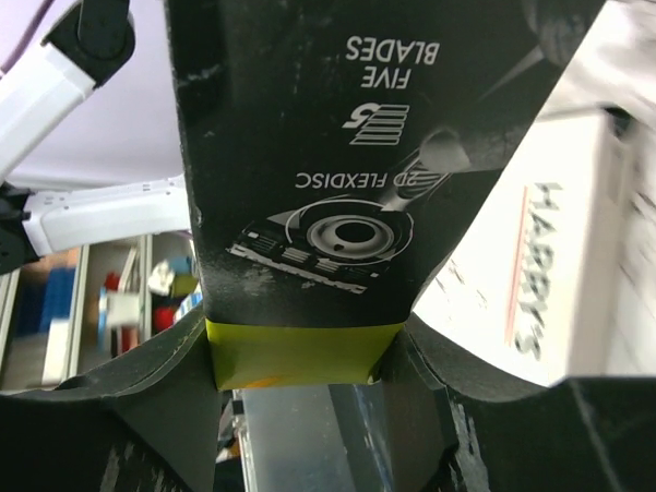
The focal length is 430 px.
Prompt: 6 inches: is the pack at pixel x=343, y=143 farther than that from the camera? Yes or no?
Response: no

Prompt: For this photo, is the surface at x=128, y=382 or the surface at x=579, y=295 closer to the camera?
Response: the surface at x=128, y=382

Prompt: Estimate the distance from the camera to the surface at x=142, y=176. Give it in inches.
Response: about 32.2 inches

Prompt: How far back from the lens is the surface at x=615, y=481? Give it in inches.
Response: about 1.2 inches

